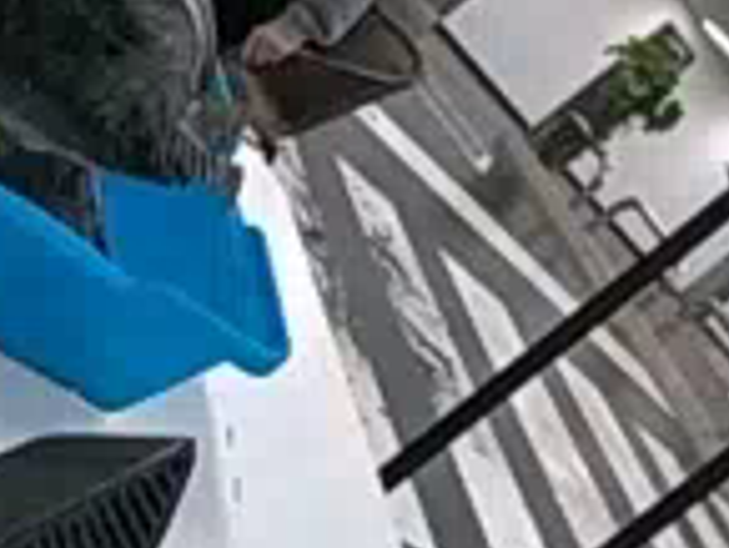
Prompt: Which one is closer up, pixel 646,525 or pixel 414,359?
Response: Of pixel 414,359 and pixel 646,525, the one nearer the lens is pixel 646,525.

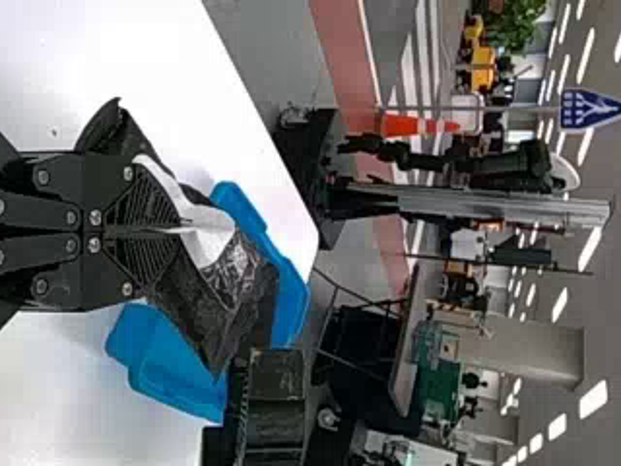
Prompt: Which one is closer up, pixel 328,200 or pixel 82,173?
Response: Of pixel 82,173 and pixel 328,200, the one nearer the lens is pixel 82,173.

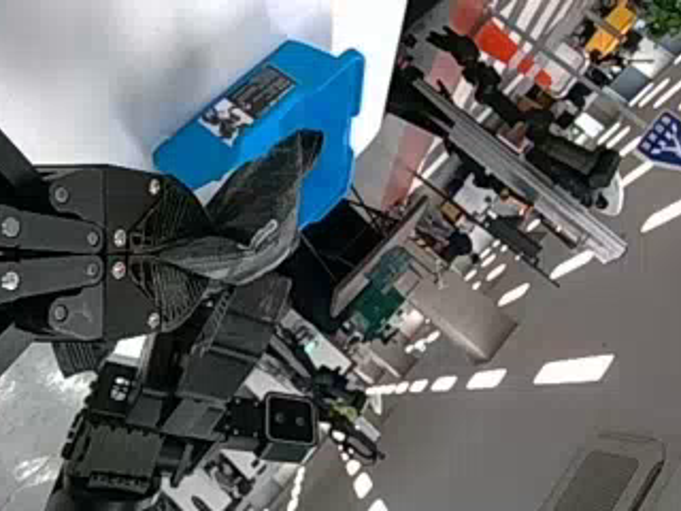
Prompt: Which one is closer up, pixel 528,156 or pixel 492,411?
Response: Of pixel 492,411 and pixel 528,156, the one nearer the lens is pixel 528,156.

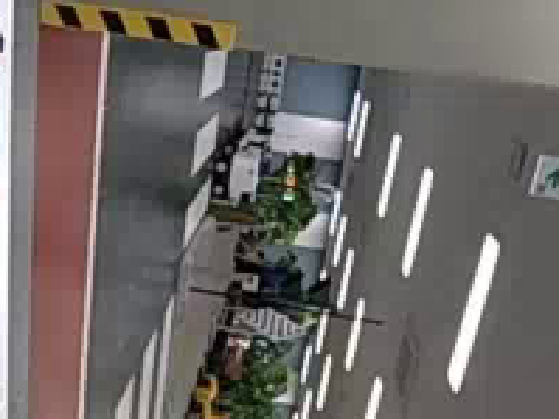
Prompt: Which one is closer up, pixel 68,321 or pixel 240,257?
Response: Of pixel 240,257 and pixel 68,321, the one nearer the lens is pixel 68,321.

